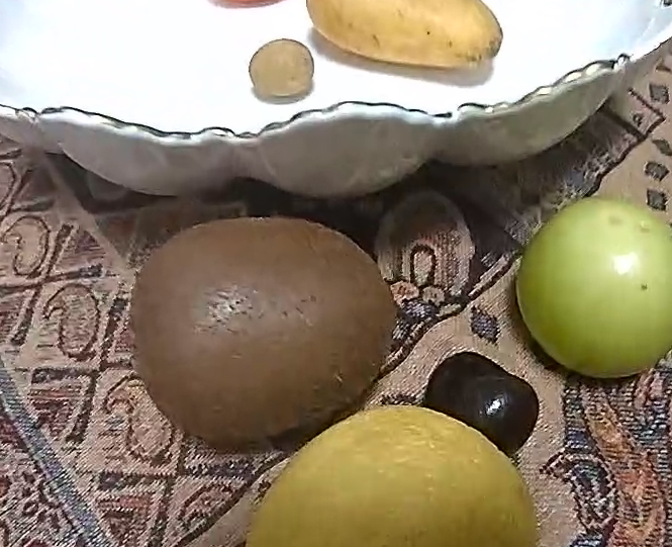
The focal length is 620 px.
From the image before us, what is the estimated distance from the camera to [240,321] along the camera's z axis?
0.422 ft

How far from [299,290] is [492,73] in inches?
5.88

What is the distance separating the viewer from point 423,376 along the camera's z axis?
16.5cm

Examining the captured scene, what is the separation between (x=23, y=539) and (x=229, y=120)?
156 millimetres

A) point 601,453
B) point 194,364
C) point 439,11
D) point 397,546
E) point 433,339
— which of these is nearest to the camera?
point 397,546

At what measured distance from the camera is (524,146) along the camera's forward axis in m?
0.165

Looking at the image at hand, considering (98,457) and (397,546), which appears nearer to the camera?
(397,546)

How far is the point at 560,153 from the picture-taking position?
0.220 m

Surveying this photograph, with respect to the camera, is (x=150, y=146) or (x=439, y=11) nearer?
(x=150, y=146)

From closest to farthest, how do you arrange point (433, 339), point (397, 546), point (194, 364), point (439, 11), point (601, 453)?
point (397, 546)
point (194, 364)
point (601, 453)
point (433, 339)
point (439, 11)

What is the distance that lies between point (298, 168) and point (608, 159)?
0.434 feet

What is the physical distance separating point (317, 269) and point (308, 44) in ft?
0.495

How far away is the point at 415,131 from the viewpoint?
0.136m

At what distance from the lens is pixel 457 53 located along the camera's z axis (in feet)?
0.708

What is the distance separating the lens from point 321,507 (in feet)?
0.328

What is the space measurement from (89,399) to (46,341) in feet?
0.090

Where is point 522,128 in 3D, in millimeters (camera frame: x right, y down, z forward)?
(47, -39, 154)

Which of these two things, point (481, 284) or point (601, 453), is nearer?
point (601, 453)

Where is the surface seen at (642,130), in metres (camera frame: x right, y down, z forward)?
(0.122, -0.063, 0.228)

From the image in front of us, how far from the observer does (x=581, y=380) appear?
163 millimetres

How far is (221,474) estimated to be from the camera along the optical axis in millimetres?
150

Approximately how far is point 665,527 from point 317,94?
0.618 feet

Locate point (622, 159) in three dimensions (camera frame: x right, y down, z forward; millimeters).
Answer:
(107, -48, 218)
